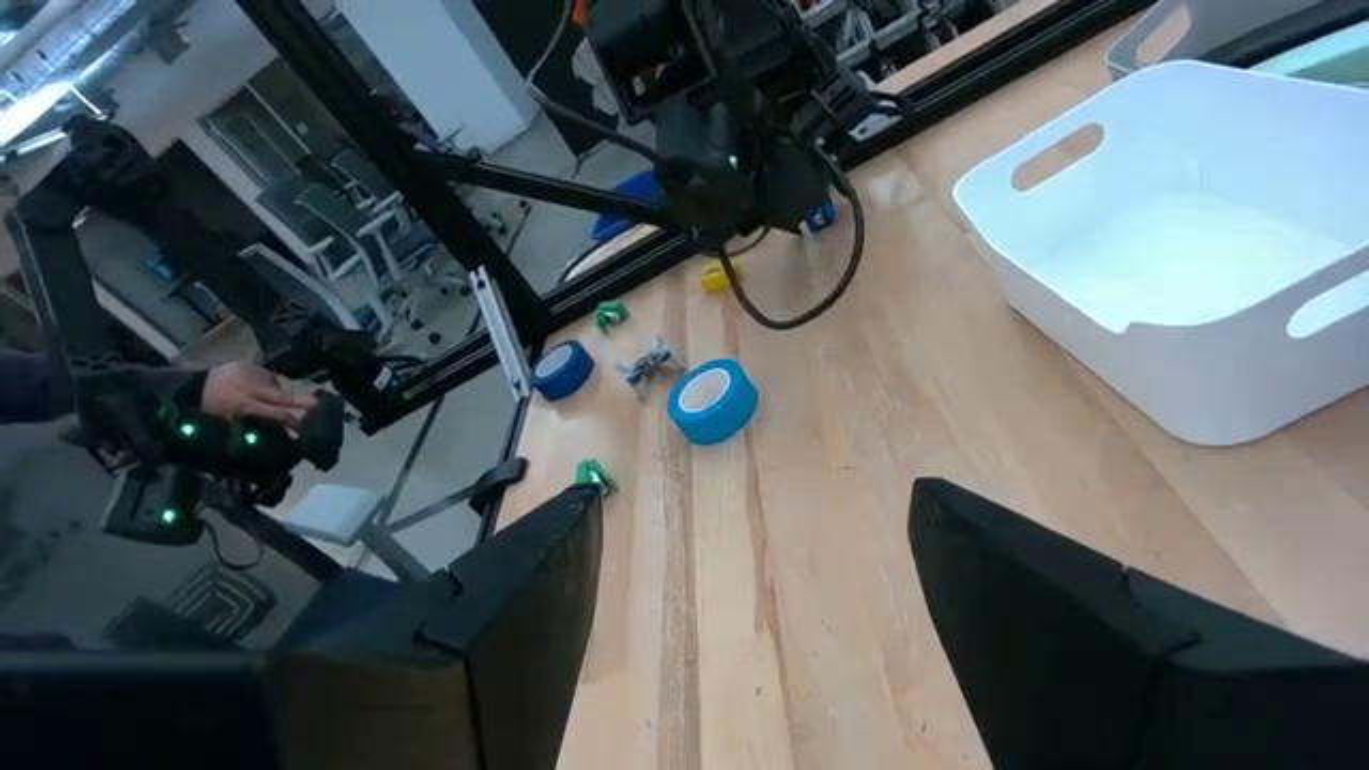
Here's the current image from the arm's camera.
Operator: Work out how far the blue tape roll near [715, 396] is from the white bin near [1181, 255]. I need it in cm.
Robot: About 28cm, straight-line.
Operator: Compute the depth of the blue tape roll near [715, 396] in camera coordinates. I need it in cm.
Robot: Maybe 48cm.
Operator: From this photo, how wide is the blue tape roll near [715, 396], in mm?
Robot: Around 58mm, I'd say.
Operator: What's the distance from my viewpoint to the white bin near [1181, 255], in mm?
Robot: About 379mm.
